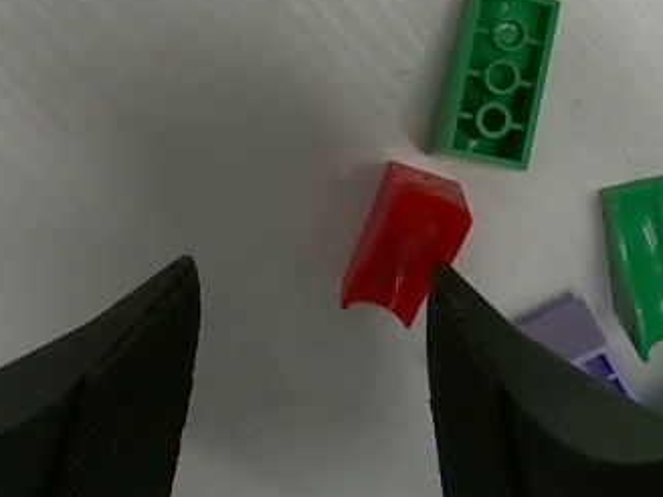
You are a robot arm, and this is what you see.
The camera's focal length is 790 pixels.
front-most of the spot at [417, 217], the spot at [122, 308]: the spot at [122, 308]
3D dist the spot at [346, 29] to the spot at [5, 209]: 3.2 inches
the spot at [5, 209] depth: 6.7 inches
the spot at [346, 29]/the spot at [55, 295] closer to camera: the spot at [346, 29]
